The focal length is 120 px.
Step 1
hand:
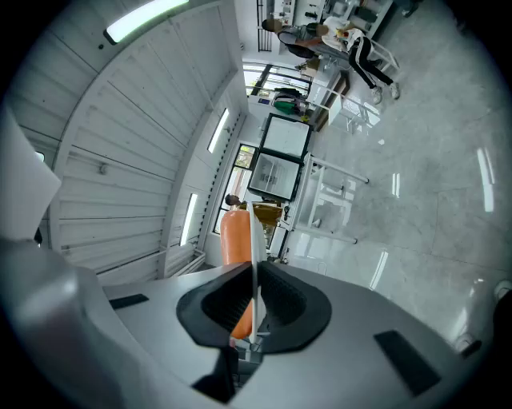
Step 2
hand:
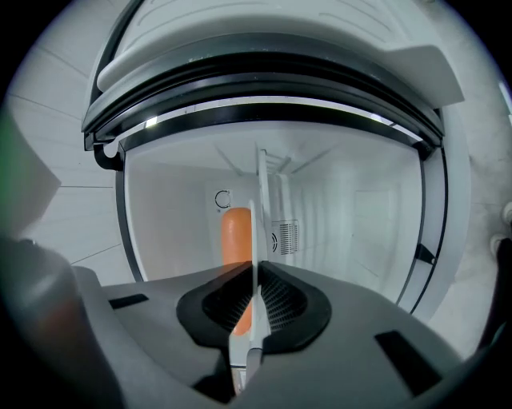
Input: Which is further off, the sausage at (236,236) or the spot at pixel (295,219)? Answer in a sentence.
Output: The spot at pixel (295,219) is farther.
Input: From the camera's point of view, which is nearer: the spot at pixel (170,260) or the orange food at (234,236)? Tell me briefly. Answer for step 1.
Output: Should be the orange food at (234,236).
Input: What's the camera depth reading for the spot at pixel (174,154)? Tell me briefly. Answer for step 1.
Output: Maybe 1.88 m.
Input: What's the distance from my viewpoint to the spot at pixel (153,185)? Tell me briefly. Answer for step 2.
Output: 0.13 m, roughly.
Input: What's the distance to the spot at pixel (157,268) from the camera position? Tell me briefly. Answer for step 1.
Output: 1.99 m, roughly.
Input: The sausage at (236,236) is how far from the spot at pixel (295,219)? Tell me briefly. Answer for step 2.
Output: Just about 0.22 m.
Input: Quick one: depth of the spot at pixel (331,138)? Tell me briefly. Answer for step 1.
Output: Close to 2.21 m.
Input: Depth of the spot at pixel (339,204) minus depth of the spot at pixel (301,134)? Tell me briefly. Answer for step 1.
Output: About 0.51 m.
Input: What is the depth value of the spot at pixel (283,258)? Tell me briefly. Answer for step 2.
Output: 0.32 m.
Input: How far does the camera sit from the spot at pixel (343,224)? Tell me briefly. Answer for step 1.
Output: 1.34 m.
